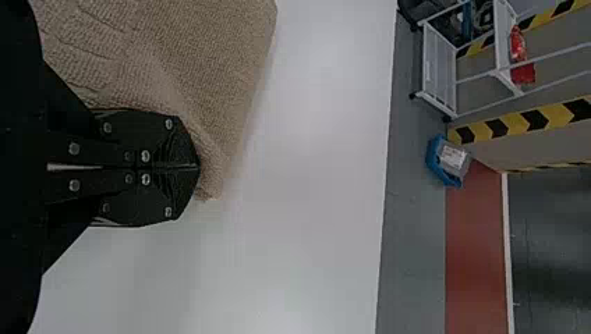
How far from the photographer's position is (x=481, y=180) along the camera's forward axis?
2278mm

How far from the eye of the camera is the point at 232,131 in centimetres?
24.4

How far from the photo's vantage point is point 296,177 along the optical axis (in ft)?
0.963

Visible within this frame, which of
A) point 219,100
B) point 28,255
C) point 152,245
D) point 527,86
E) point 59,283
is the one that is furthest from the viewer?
point 527,86

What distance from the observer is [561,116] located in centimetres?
158.8

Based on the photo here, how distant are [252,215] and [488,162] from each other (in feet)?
8.107

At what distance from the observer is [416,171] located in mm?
1805

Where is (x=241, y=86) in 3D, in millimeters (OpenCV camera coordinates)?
(-48, -66, 252)

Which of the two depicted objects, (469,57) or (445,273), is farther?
(469,57)

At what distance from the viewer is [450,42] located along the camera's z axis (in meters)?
2.249

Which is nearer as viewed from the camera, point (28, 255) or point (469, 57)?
point (28, 255)

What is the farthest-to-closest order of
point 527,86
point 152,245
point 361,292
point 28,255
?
point 527,86
point 361,292
point 152,245
point 28,255

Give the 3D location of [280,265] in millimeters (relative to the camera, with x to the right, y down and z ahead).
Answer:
(-17, 89, 270)

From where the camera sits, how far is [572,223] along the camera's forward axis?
340.7 cm

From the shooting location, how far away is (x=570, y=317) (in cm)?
288.3

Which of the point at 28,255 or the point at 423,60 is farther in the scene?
the point at 423,60

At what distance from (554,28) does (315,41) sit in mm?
2113

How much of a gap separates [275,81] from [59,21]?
167mm

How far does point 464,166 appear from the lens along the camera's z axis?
186.1cm

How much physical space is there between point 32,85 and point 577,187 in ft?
16.787

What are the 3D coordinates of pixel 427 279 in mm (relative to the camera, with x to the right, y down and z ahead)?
(719, 642, 1702)

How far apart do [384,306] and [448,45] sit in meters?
1.768

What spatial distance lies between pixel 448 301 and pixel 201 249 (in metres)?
1.969
